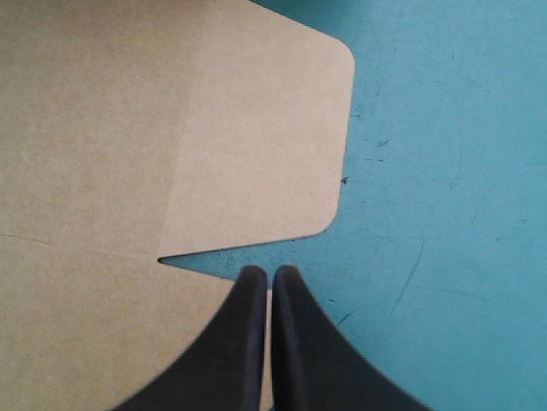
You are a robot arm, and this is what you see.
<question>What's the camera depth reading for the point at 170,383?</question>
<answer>It's roughly 7.2 centimetres from the lens.</answer>
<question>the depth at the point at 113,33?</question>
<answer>I'd estimate 31.0 centimetres.</answer>
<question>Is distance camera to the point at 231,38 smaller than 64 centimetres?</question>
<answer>yes</answer>
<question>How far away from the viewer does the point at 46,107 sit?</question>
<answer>Maybe 30.0 centimetres.</answer>
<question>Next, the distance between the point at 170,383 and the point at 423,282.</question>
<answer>I'd say 23.0 centimetres.</answer>
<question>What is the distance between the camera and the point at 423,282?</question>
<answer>About 27.8 centimetres from the camera.</answer>
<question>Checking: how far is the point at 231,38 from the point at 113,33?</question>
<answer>Roughly 7.9 centimetres in a straight line.</answer>
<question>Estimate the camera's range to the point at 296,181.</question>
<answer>28.9 centimetres.</answer>
